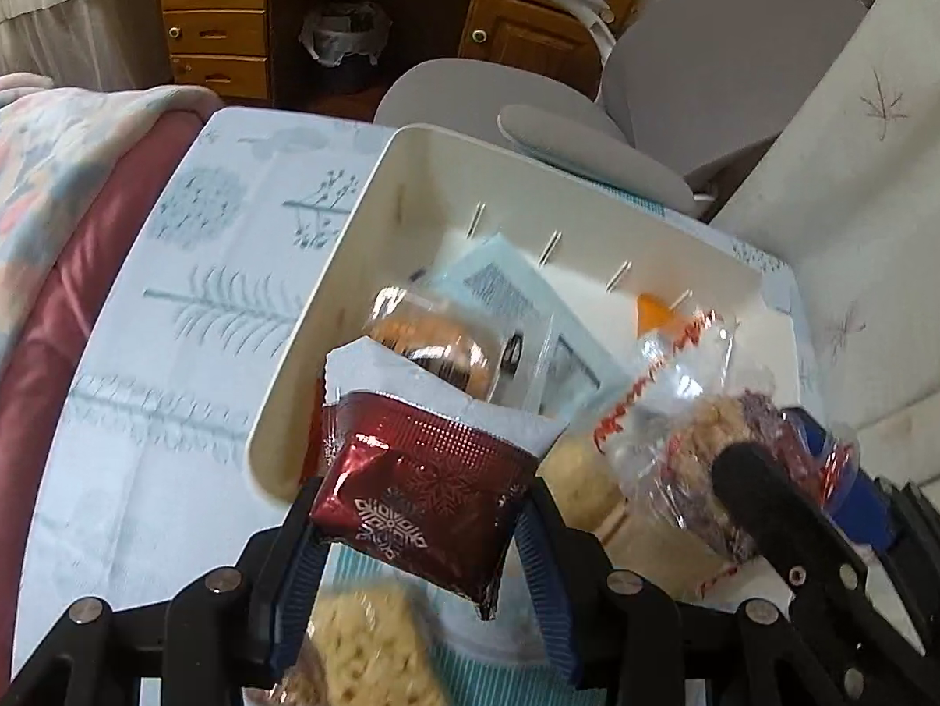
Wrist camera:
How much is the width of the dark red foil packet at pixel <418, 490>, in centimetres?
4.3 centimetres, roughly.
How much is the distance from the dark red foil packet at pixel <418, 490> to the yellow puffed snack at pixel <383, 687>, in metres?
Around 0.185 metres, point to point.
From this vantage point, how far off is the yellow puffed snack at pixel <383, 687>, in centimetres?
Around 21.6 centimetres.
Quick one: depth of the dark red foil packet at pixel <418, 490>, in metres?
0.100 metres or so.
